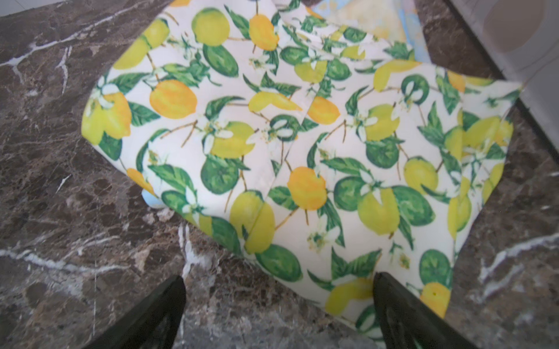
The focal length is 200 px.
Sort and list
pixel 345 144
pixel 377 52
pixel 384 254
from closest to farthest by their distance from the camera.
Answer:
pixel 384 254 → pixel 345 144 → pixel 377 52

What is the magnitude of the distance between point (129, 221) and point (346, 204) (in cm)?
17.2

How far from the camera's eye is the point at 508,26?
218mm

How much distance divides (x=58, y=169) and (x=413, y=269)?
293 millimetres

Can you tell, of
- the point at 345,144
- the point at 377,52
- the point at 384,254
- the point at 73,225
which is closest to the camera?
the point at 384,254

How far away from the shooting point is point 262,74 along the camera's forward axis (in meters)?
0.127

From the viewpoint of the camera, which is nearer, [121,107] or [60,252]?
[121,107]

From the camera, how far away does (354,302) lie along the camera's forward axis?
0.309 ft

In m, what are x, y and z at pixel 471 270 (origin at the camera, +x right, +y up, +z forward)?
(0.127, -0.061, 0.130)

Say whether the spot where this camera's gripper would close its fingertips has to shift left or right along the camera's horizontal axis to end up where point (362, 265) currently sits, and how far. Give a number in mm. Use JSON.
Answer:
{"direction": "right", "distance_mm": 42}

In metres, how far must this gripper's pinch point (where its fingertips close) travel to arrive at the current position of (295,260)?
0.014

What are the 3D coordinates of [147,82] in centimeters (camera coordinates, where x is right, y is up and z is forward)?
(-7.1, 4.5, 10.5)

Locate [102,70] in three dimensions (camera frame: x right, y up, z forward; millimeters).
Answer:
(-201, 109, 222)

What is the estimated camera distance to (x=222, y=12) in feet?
0.402

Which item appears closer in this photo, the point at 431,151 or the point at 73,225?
the point at 431,151

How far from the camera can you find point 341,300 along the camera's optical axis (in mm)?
94

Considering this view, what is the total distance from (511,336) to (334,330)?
104 mm

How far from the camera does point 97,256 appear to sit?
0.155 metres

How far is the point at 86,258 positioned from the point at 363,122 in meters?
0.230

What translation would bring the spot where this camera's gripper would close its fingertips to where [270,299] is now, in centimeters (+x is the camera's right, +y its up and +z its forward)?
(-0.6, -3.1, 4.1)

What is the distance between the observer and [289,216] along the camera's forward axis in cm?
10.0

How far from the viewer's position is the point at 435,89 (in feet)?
0.407

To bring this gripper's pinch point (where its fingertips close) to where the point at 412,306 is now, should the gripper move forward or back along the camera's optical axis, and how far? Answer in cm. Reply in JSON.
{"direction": "back", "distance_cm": 2.3}

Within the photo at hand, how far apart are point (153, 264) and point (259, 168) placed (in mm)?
119

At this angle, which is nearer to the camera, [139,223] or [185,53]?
[185,53]

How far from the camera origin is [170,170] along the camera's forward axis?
0.330 feet

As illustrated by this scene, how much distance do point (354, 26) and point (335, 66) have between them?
60 mm
